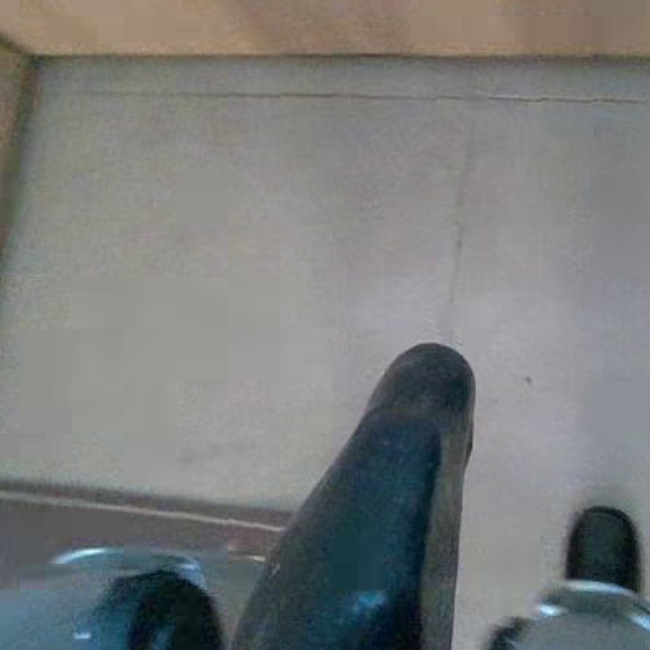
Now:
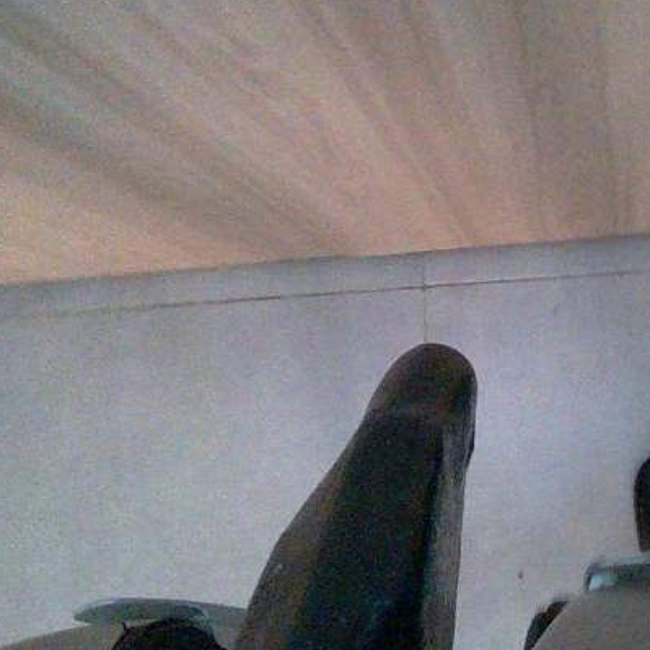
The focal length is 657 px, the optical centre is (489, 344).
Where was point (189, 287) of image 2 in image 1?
[246, 79]
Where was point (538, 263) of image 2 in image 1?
[587, 91]
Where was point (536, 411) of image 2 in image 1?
[562, 233]
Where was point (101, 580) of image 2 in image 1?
[124, 344]
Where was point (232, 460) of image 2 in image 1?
[262, 247]
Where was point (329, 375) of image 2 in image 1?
[368, 177]
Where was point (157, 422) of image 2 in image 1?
[196, 204]
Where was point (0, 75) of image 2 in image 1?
out of view
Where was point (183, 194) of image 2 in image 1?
out of view
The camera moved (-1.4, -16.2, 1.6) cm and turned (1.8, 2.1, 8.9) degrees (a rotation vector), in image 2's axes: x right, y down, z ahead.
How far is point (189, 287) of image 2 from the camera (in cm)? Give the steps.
In image 1: (246, 79)
Lens distortion: small
With the camera's turn undone = (246, 79) rotated by (-1.8, -2.1, -8.9) degrees = (184, 141)
Shift in y = 141 − 287 = -146 px
Pixels from centre = 141 − 344 = -203 px
Depth = (focal length × move down − pixels from centre × move ahead) ÷ shift = (657 × (-16.2) − (-203) × 1.6) ÷ (-146) = (-10643.4 − (-324.8)) ÷ (-146) = -10318.6 ÷ (-146) = 70.7 cm
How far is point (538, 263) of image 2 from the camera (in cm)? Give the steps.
In image 1: (587, 91)
Lens distortion: small
With the camera's turn undone = (587, 91) rotated by (-1.8, -2.1, -8.9) degrees = (524, 105)
Shift in y = 105 − 263 = -158 px
Pixels from centre = 105 − 344 = -239 px
Depth = (focal length × move down − pixels from centre × move ahead) ÷ shift = (657 × (-16.2) − (-239) × 1.6) ÷ (-158) = (-10643.4 − (-382.4)) ÷ (-158) = -10261 ÷ (-158) = 64.9 cm
